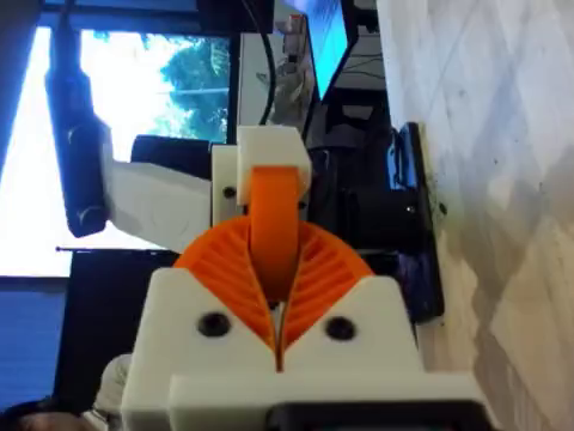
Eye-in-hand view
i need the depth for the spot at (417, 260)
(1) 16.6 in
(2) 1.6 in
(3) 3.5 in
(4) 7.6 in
1

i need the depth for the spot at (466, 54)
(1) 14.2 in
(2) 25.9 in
1

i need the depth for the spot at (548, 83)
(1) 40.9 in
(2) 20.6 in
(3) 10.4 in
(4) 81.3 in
3

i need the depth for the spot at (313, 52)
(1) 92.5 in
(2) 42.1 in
2

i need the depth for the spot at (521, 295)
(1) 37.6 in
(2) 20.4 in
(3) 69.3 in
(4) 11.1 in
4

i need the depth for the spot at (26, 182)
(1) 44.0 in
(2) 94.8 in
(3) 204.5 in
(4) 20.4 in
2

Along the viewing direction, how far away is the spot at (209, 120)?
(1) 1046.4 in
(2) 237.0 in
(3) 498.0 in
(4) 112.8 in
4

